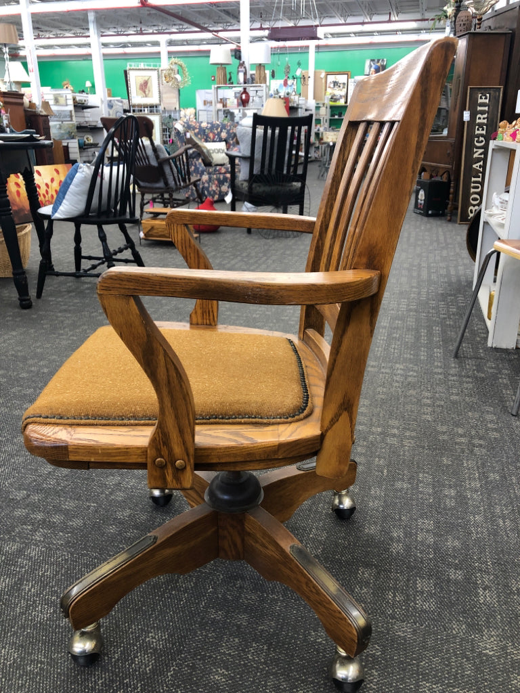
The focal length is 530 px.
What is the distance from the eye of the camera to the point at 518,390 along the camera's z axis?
1764 millimetres

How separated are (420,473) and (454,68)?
537 cm

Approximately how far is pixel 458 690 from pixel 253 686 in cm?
35

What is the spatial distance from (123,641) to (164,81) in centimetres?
1107

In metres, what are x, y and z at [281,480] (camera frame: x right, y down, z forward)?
(0.05, 0.29, 1.14)

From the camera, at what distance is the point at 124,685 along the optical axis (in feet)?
2.98

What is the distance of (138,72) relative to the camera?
411 inches

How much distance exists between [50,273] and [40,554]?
2.19 meters

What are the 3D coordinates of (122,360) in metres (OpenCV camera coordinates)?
(-0.24, 0.02, 0.94)

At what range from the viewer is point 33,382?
6.64ft

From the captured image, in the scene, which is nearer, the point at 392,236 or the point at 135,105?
the point at 392,236

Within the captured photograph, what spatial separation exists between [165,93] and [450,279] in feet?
31.8

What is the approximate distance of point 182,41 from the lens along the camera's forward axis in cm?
1739

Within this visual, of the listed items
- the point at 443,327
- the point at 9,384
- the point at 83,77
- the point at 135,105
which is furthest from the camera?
the point at 83,77

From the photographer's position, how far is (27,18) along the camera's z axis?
890 cm

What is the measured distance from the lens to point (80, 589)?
35.4 inches

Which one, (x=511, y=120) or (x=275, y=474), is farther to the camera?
(x=511, y=120)

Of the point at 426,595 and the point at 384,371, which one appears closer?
the point at 426,595

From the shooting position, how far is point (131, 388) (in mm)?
834

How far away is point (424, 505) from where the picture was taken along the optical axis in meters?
1.36

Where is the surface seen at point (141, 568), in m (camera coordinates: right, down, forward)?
(-0.21, 0.40, 0.95)

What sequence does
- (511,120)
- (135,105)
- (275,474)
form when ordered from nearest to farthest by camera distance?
1. (275,474)
2. (511,120)
3. (135,105)

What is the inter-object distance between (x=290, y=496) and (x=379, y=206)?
0.68 metres
